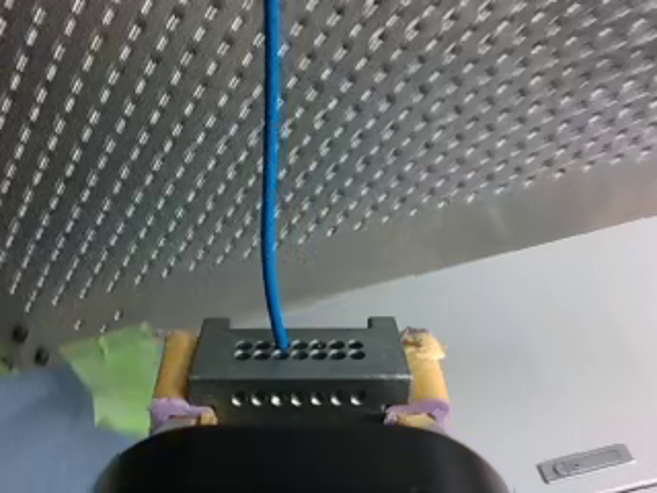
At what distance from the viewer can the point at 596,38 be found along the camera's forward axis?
365mm

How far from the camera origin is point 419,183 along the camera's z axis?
414mm

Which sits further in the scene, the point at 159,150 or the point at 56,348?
the point at 56,348

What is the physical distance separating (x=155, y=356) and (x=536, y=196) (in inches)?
12.16

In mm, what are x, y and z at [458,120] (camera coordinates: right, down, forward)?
(79, -77, 385)

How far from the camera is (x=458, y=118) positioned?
15.12 inches

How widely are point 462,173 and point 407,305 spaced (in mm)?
183

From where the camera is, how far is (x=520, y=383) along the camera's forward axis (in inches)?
27.65

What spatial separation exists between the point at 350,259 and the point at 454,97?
0.451 ft

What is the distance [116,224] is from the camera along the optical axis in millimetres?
390

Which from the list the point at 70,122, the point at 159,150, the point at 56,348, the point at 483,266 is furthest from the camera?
the point at 483,266

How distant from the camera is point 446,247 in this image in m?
0.459

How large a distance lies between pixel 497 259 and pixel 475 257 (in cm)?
8.1

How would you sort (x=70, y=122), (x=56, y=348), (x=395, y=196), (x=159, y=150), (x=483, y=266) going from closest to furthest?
(x=70, y=122), (x=159, y=150), (x=395, y=196), (x=56, y=348), (x=483, y=266)

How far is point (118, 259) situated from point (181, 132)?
110mm

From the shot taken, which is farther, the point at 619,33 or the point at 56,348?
the point at 56,348

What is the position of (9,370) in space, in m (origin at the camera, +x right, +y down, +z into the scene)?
(-0.246, 0.096, 0.463)

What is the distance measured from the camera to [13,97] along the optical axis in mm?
324

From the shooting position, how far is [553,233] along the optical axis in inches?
18.51

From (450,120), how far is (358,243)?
4.23 inches

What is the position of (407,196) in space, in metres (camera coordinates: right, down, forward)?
(0.053, -0.034, 0.419)

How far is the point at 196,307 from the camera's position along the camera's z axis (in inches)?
17.95
